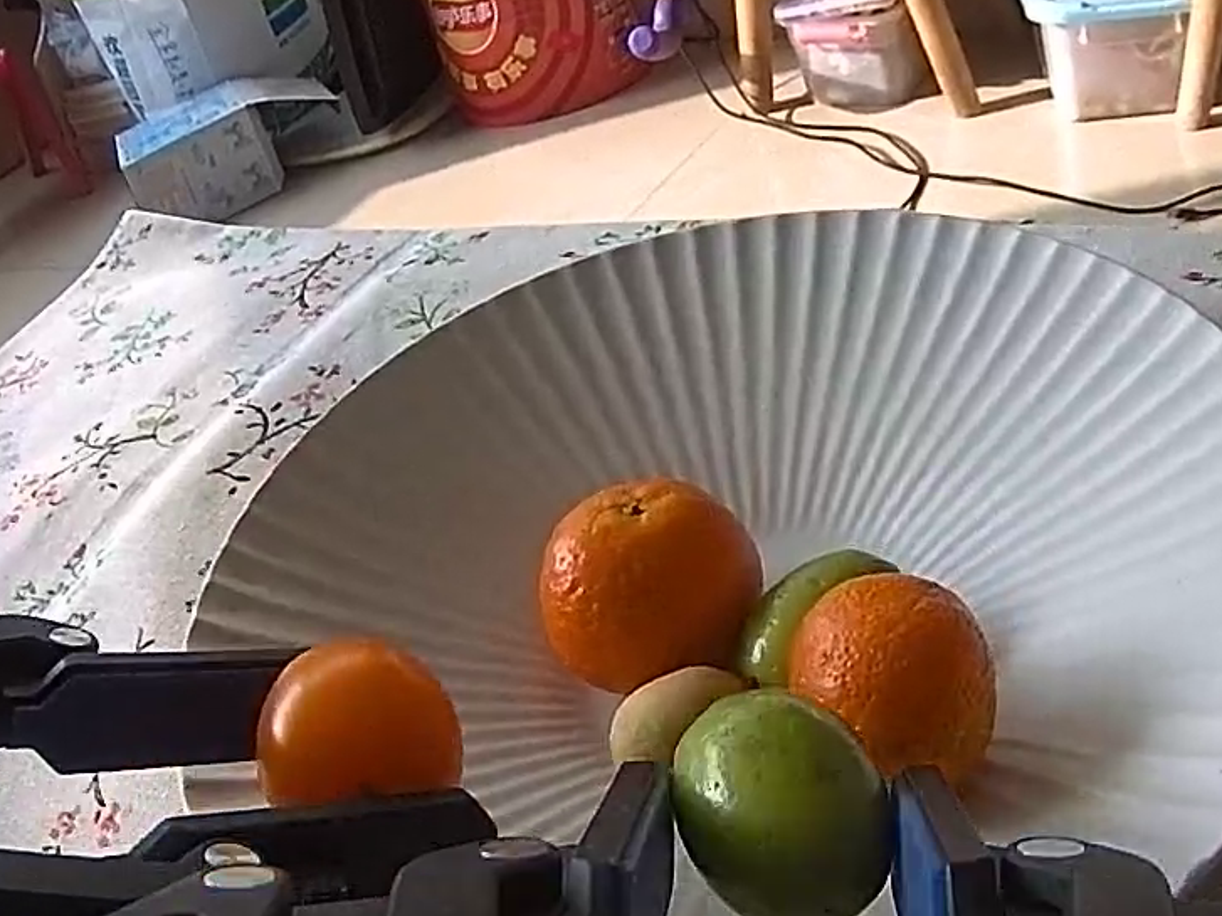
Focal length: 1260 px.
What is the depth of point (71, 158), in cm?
162.3
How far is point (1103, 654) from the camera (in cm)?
20.2
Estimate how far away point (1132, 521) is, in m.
0.219
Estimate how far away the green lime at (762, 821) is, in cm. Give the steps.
Real size ≈ 2.2 cm
Edge pixels: (695, 862), (868, 759)
Size in the image = √((868 − 695)² + (862 − 759)²) = 201 px
Distance = focal length × real size / size in the image = 1260 × 2.2 / 201 = 13.8 cm
